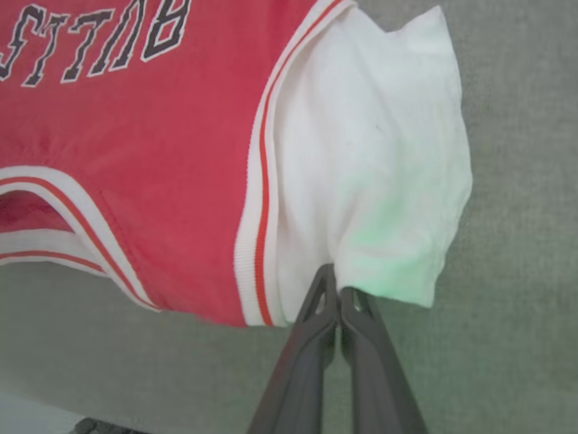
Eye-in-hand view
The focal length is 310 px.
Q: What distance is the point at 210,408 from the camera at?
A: 17.6cm
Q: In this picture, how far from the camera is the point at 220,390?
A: 17.4cm
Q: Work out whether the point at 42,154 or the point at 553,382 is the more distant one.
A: the point at 42,154
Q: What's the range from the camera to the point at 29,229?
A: 19.0cm
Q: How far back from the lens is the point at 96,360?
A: 20.9cm
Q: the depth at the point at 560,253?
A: 11.6cm
